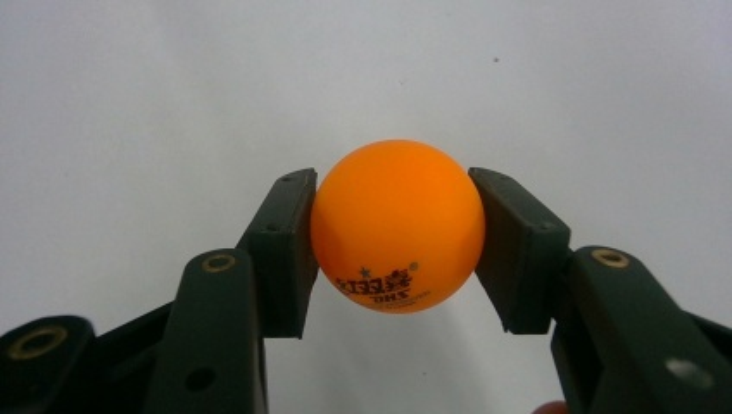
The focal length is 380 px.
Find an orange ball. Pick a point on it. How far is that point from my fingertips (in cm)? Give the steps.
Where the fingertips would meet: pixel (394, 235), depth ≈ 11.2 cm
Orange ball: pixel (397, 219), depth ≈ 8.3 cm
Ahead = object depth - fingertip depth = 8.3 - 11.2 = -2.9 cm
Right of the fingertips ≈ -0.2 cm
Down from the fingertips ≈ -0.6 cm
Total distance = √(ahead² + right² + down²) = √((-2.9)² + (-0.2)² + (-0.6)²) = 3.0 cm
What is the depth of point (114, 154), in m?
0.195
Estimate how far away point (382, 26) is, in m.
0.191
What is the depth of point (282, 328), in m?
0.083
